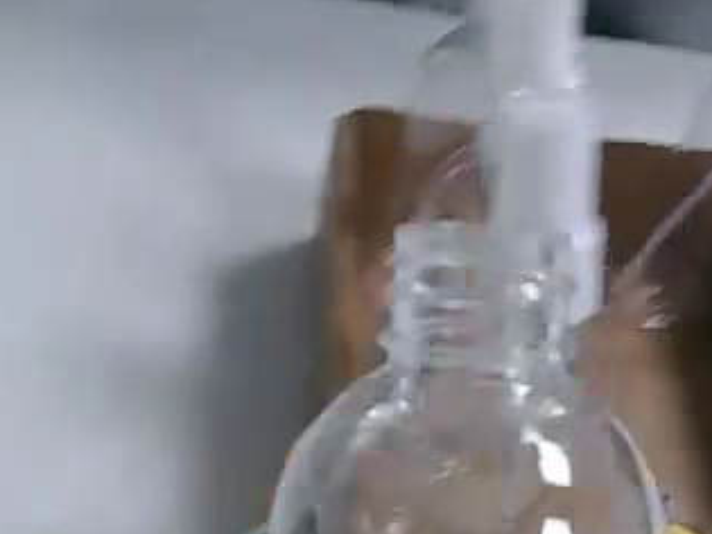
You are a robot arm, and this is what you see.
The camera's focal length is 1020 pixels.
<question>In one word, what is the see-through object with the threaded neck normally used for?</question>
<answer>Storage</answer>
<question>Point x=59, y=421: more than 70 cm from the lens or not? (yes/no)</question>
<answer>No.</answer>
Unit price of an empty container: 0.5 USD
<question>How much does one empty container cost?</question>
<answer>0.5 USD</answer>
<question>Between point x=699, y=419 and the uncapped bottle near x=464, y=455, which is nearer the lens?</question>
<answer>The uncapped bottle near x=464, y=455.</answer>
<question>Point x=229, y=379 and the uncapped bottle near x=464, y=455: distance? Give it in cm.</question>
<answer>23.7 cm.</answer>
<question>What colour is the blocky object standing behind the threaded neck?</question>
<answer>It is brown.</answer>
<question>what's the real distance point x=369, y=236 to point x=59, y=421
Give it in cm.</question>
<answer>12.4 cm.</answer>
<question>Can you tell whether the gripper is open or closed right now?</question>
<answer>No, the gripper's fingers can't be made out clearly enough to tell.</answer>
